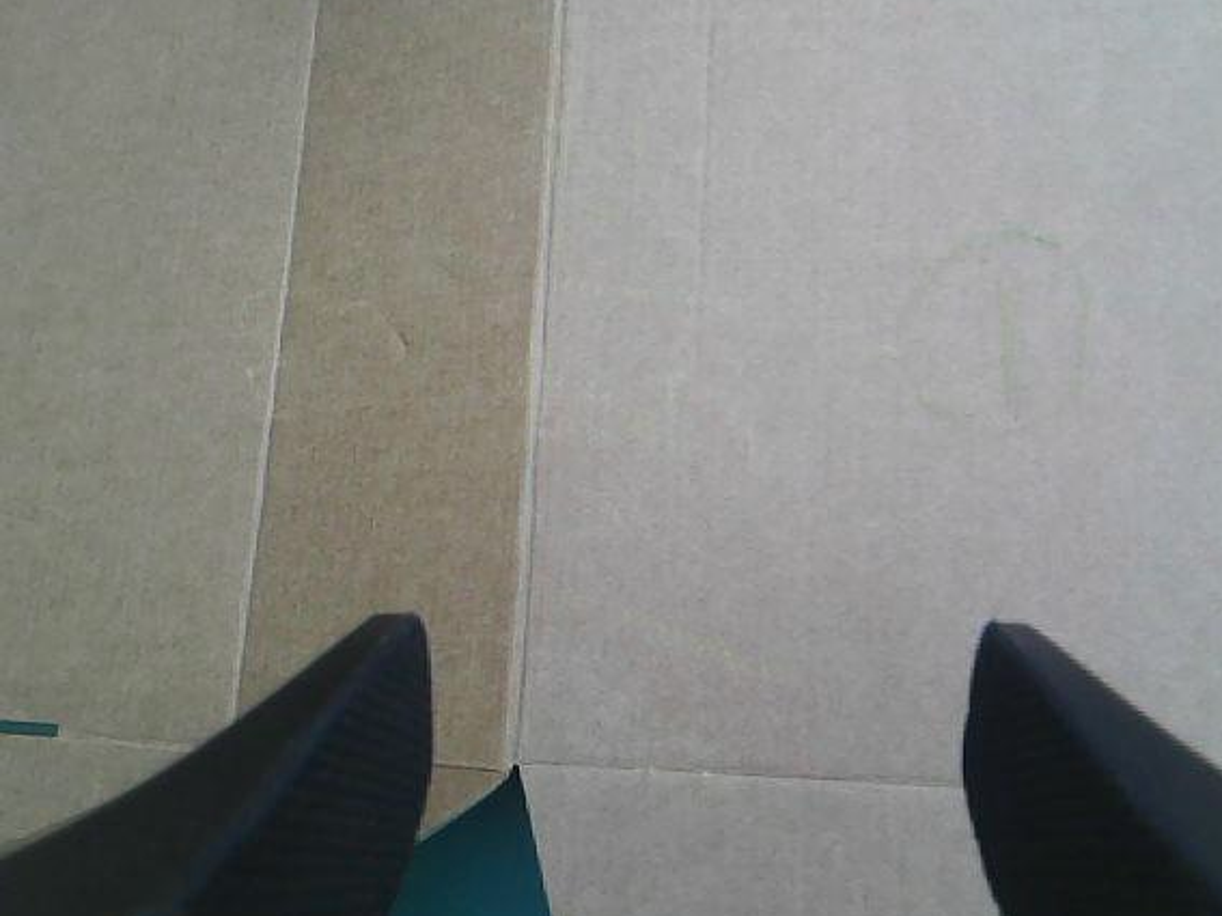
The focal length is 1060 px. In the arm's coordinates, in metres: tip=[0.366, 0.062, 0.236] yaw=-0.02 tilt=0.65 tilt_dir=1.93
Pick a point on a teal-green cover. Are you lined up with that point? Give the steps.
Teal-green cover: at (470, 914)
Spot straight below the gripper: (855, 681)
Gap right in the picture ≈ -0.103 m
Gap up in the picture ≈ -0.061 m
Picture right, in the arm's axes = (cos(yaw), sin(yaw)) = (cos(-0.02), sin(-0.02)) = (1.000, -0.020)
Picture up, in the arm's axes = (-sin(yaw), cos(yaw)) = (0.020, 1.000)
Move = gap right × picture right + gap up × picture up = -0.103 × (1.000, -0.020) + (-0.061) × (0.020, 1.000) = (-0.104, -0.059) m
Goal = tip + move = (0.366, 0.062) + (-0.104, -0.059) = (0.262, 0.003) m
Length of the move = √((-0.104)² + (-0.059)²) = 0.120 m
Lined up (within 0.02 m)? 0.120 ≥ 0.02, so no
